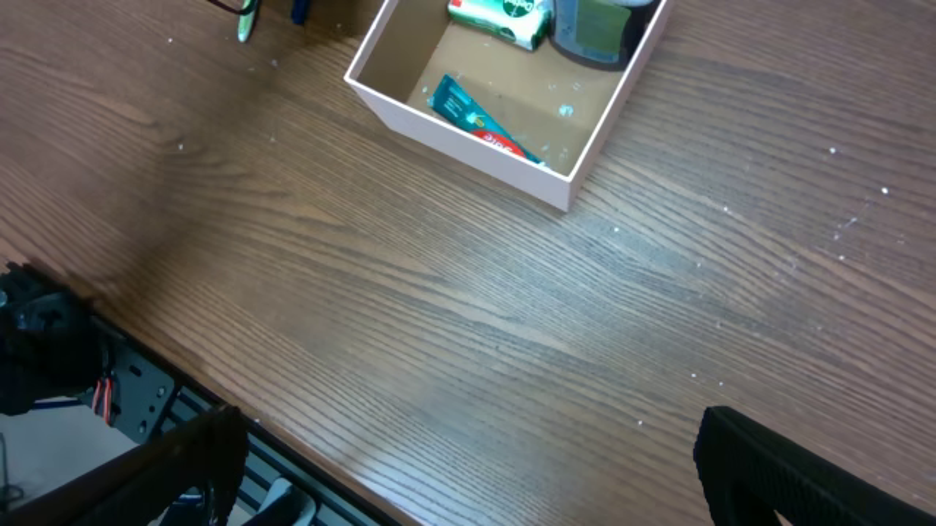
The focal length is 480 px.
> Camera view: the Colgate toothpaste tube at pixel (454, 103) left or right of the gripper? Answer in a sentence.
In the photo, the Colgate toothpaste tube at pixel (454, 103) is found to the left of the gripper.
> tell me up or down in the wrist image to point at the Colgate toothpaste tube at pixel (454, 103)
Answer in a sentence.
Pointing the TCP at the Colgate toothpaste tube at pixel (454, 103) means moving it in the image up.
> Along the approach direction, how far must the gripper still advance to reach the Colgate toothpaste tube at pixel (454, 103)? (Unit: mm) No need to be exact. Answer in a sentence.
Only counting the approach direction, the Colgate toothpaste tube at pixel (454, 103) is forward of the fingertip plane by 377 millimetres.
